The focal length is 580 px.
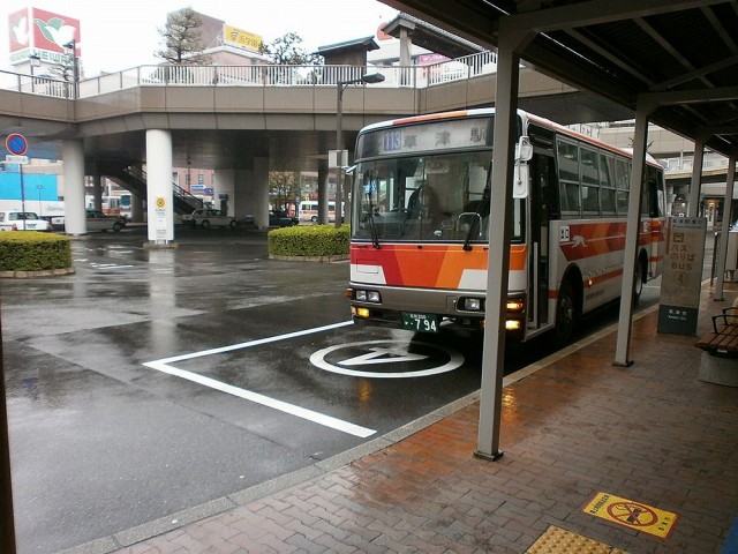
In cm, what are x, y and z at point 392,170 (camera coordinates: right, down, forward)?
(30, -138, 748)

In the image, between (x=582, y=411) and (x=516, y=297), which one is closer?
(x=582, y=411)

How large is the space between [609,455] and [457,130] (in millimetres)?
4056

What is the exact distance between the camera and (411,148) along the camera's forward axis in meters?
7.32

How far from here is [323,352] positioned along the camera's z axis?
319 inches

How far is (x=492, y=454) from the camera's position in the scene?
4.46m

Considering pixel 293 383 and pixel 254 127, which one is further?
pixel 254 127

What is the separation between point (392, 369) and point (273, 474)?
9.93ft

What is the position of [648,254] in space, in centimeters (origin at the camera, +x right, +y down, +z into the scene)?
(599, -48, 1241)

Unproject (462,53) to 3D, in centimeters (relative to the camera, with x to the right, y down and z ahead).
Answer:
(511, -1213, 3150)

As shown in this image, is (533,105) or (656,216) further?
(533,105)

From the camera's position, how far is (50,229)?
41125mm

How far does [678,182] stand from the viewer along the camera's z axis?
57094mm

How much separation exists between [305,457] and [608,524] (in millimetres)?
2296

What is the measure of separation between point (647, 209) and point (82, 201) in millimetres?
29473

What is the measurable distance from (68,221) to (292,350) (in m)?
29.1

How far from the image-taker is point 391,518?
362cm

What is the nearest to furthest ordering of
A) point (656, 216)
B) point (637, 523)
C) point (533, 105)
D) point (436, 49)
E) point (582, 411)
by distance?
1. point (637, 523)
2. point (582, 411)
3. point (656, 216)
4. point (533, 105)
5. point (436, 49)

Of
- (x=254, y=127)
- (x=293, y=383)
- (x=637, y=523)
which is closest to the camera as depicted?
(x=637, y=523)

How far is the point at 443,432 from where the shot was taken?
5.05 meters

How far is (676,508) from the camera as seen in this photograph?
3.76m

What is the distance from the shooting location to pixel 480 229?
676 centimetres

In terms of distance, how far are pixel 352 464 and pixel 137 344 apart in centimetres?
529
